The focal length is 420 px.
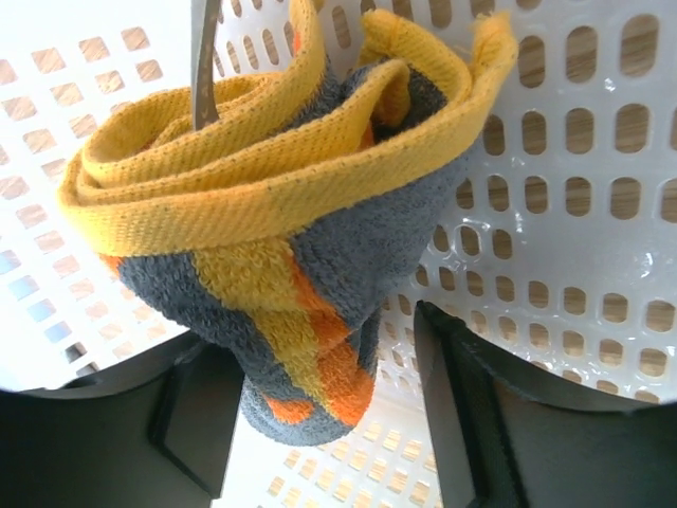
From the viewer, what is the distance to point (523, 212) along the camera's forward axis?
0.113 metres

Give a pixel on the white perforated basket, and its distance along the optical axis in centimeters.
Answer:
(592, 212), 10.2 centimeters

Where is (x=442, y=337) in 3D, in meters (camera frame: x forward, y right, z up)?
(0.114, 0.028, -0.023)

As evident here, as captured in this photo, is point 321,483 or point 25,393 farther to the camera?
point 321,483

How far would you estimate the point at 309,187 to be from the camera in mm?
68

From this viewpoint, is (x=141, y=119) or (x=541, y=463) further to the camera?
(x=141, y=119)

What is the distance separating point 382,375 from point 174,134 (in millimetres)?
146

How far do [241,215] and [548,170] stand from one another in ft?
0.255

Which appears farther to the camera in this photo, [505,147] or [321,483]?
[321,483]

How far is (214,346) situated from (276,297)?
1.27 inches

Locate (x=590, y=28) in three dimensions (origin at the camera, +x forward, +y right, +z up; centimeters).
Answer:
(8.3, 5.1, 4.6)

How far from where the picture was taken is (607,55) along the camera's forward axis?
8.3cm

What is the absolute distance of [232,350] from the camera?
10.1cm

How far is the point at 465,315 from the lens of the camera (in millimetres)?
145

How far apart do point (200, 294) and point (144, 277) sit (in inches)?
0.41

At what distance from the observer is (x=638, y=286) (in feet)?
0.344

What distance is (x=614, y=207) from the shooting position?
98mm

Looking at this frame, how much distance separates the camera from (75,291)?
154 mm
